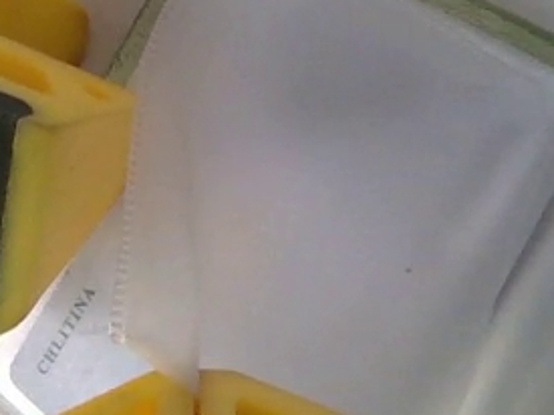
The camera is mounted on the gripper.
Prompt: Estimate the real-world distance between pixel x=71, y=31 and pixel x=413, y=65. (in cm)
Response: It comes to 6.7 cm.

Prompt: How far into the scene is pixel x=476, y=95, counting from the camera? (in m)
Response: It's about 0.127 m away.

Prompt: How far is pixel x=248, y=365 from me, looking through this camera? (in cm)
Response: Around 14.0 cm.

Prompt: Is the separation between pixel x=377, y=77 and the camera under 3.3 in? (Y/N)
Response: N

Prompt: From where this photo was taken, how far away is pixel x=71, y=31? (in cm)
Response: Estimated at 15.1 cm.

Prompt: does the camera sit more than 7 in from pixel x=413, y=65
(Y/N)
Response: N

